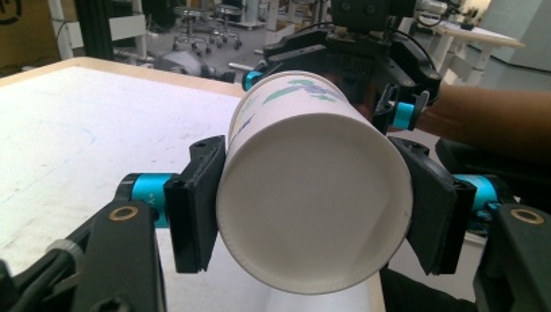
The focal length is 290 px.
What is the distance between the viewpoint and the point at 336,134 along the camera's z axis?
0.07 metres

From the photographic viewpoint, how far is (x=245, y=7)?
476.4 cm

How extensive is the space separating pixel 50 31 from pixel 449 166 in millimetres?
2743

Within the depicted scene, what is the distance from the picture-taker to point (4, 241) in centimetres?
21.3

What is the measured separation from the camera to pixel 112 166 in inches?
11.86

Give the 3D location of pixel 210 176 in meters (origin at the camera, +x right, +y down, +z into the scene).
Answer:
(-0.019, 0.006, 0.085)

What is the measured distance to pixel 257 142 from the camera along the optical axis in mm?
77

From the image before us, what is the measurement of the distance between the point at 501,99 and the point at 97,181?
1.358 feet

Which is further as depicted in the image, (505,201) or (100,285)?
(505,201)

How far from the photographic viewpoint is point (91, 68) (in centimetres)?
56.8

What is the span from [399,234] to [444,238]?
0.01m

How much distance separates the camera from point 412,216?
0.279 feet

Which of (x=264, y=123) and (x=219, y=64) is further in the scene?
(x=219, y=64)

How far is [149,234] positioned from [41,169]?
11.71 inches

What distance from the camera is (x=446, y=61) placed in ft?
10.36

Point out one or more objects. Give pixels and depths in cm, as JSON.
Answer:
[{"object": "paper cup", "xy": [311, 196], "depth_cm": 8.0}]

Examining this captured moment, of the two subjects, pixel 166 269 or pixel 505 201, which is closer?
pixel 505 201

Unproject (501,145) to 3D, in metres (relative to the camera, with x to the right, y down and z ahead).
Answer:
(0.247, -0.012, 0.313)
